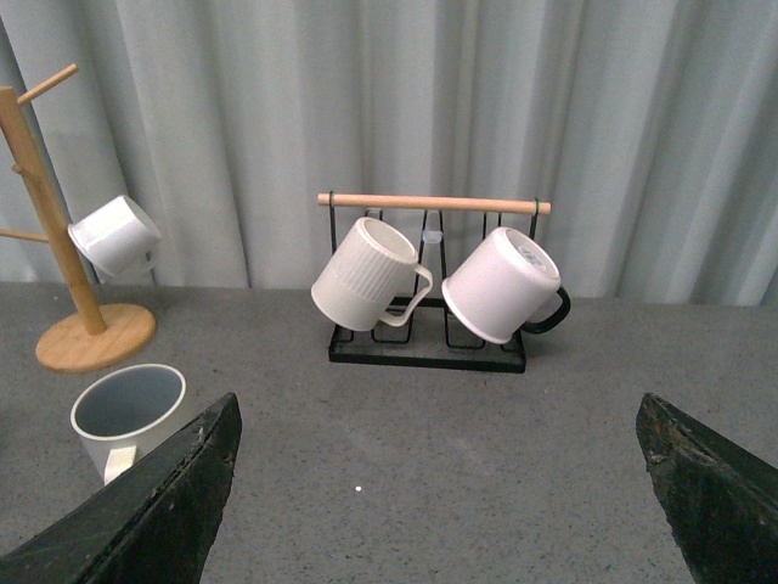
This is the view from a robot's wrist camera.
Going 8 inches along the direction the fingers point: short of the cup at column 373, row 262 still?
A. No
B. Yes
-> B. Yes
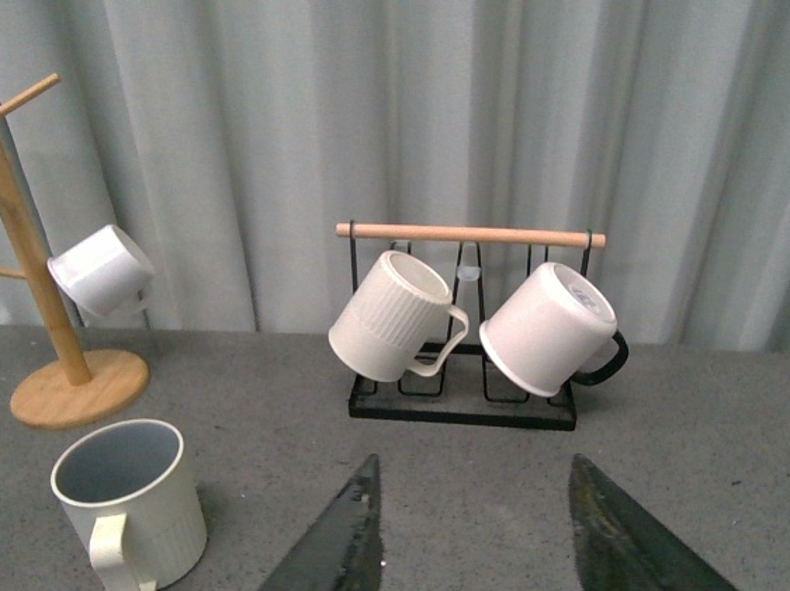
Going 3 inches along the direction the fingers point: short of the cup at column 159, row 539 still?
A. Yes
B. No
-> A. Yes
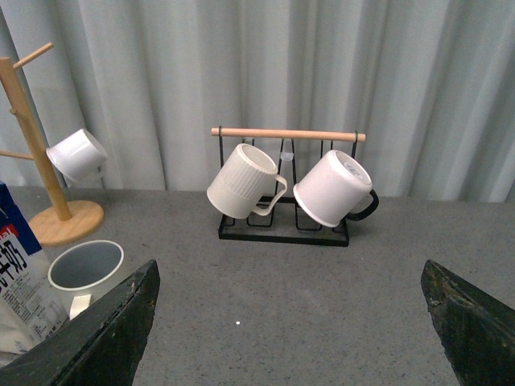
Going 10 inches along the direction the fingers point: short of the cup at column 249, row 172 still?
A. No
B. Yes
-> B. Yes
